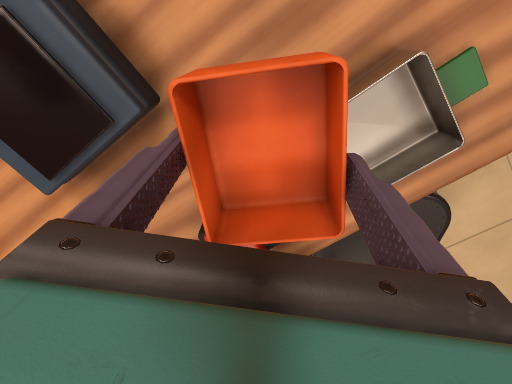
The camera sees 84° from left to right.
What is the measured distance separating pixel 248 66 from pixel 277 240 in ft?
0.387

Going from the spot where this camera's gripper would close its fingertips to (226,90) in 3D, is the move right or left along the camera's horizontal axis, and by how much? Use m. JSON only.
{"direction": "left", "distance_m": 0.030}

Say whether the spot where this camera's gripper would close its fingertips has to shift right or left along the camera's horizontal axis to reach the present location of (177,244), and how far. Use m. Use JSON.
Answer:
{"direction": "left", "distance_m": 0.029}

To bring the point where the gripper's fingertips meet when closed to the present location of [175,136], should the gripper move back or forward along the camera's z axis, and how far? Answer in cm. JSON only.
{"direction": "back", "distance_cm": 2.8}

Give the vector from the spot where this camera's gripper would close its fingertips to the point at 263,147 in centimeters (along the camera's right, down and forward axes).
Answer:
(-0.2, -0.9, 2.0)

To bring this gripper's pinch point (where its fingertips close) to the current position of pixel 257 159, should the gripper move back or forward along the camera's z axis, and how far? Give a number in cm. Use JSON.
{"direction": "forward", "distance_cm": 2.6}

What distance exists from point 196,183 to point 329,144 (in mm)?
102

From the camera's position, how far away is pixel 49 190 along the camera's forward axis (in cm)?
34.8

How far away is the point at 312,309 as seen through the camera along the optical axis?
0.212 feet

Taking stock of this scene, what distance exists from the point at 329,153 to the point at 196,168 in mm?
101

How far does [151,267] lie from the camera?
69 millimetres

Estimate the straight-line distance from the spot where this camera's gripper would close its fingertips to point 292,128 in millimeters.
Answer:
33

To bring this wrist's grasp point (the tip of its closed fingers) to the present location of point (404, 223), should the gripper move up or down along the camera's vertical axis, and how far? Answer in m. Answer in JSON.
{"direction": "down", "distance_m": 0.040}

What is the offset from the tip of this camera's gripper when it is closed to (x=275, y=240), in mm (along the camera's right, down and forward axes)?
(6, 62, 0)

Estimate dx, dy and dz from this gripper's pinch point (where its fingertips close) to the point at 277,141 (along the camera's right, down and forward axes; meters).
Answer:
(0.009, -0.014, 0.017)

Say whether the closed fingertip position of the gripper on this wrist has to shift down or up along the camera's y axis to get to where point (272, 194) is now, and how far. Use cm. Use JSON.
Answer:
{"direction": "down", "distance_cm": 2.9}

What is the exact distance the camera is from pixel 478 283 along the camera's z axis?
0.081 metres

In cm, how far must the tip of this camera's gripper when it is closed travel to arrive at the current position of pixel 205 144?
5.0

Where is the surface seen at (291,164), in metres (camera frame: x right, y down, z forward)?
(0.029, -0.023, 0.233)

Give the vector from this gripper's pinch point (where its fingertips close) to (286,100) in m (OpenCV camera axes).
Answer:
(0.014, -0.041, 0.002)
